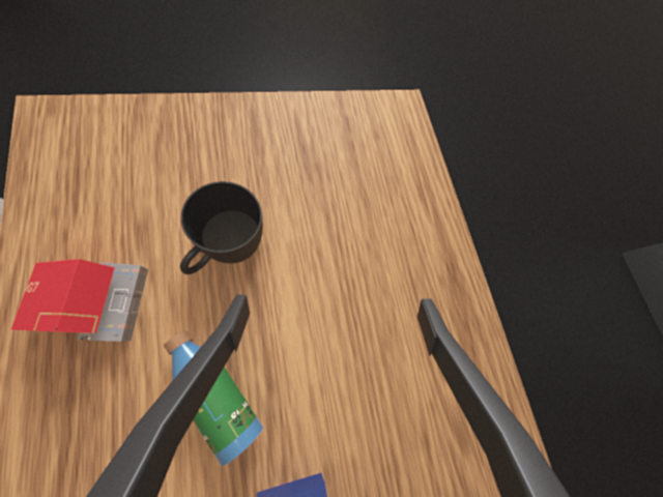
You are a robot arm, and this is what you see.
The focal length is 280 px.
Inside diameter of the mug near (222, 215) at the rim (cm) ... 9.4
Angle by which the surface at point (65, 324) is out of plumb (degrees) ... 30
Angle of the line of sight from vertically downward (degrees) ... 20
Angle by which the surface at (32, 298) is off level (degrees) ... 30
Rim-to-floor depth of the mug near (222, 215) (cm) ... 7.6
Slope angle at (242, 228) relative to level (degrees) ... 0
